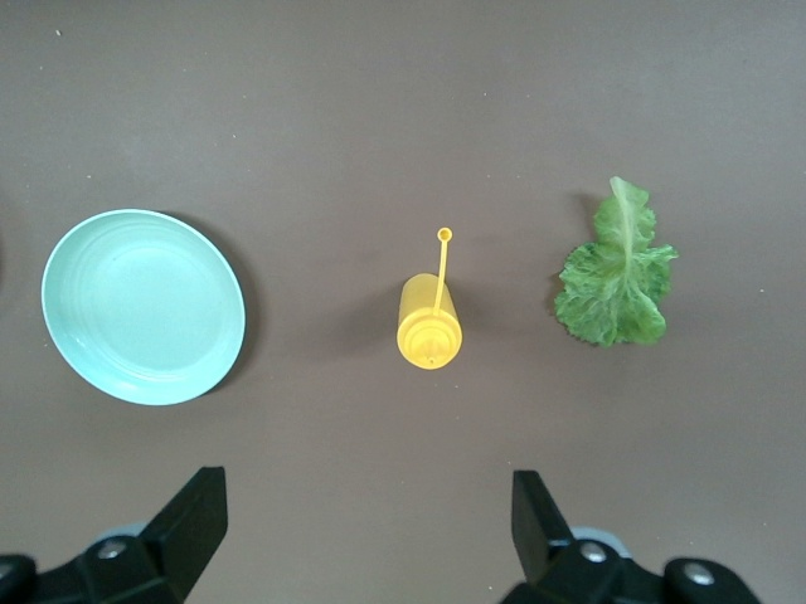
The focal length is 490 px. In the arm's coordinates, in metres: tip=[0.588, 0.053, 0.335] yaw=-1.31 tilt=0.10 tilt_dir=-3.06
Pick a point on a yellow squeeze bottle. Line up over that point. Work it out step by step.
Yellow squeeze bottle: pixel (430, 330)
Where the gripper would land: (395, 307)
Error right in the image ≈ 0.026 m
Error up in the image ≈ 0.002 m
Image right, in the arm's axes = (cos(yaw), sin(yaw)) = (cos(-1.31), sin(-1.31)) = (0.258, -0.966)
Image up, in the arm's axes = (-sin(yaw), cos(yaw)) = (0.966, 0.258)
Move = error right * image right + error up * image up = 0.026 * (0.258, -0.966) + 0.002 * (0.966, 0.258) = (0.009, -0.025) m
Goal = tip + move = (0.588, 0.053) + (0.009, -0.025) = (0.597, 0.028) m
Distance to move = sqrt(0.009^2 + (-0.025)^2) = 0.027 m
Already lined up (within 0.02 m)? 0.027 >= 0.02, so no
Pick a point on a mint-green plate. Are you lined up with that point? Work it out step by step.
Mint-green plate: pixel (144, 301)
Where the gripper would land: (395, 307)
Error right in the image ≈ -0.258 m
Error up in the image ≈ -0.005 m
Image right, in the arm's axes = (cos(yaw), sin(yaw)) = (cos(-1.31), sin(-1.31)) = (0.258, -0.966)
Image up, in the arm's axes = (-sin(yaw), cos(yaw)) = (0.966, 0.258)
Move = error right * image right + error up * image up = -0.258 * (0.258, -0.966) + (-0.005) * (0.966, 0.258) = (-0.071, 0.248) m
Goal = tip + move = (0.588, 0.053) + (-0.071, 0.248) = (0.517, 0.301) m
Distance to move = sqrt((-0.071)^2 + 0.248^2) = 0.258 m
Lined up (within 0.02 m)? 0.258 >= 0.02, so no
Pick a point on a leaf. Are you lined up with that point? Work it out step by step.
Leaf: pixel (617, 282)
Where the gripper would land: (395, 307)
Error right in the image ≈ 0.212 m
Error up in the image ≈ 0.013 m
Image right, in the arm's axes = (cos(yaw), sin(yaw)) = (cos(-1.31), sin(-1.31)) = (0.258, -0.966)
Image up, in the arm's axes = (-sin(yaw), cos(yaw)) = (0.966, 0.258)
Move = error right * image right + error up * image up = 0.212 * (0.258, -0.966) + 0.013 * (0.966, 0.258) = (0.067, -0.201) m
Goal = tip + move = (0.588, 0.053) + (0.067, -0.201) = (0.655, -0.148) m
Distance to move = sqrt(0.067^2 + (-0.201)^2) = 0.212 m
Lined up (within 0.02 m)? 0.212 >= 0.02, so no
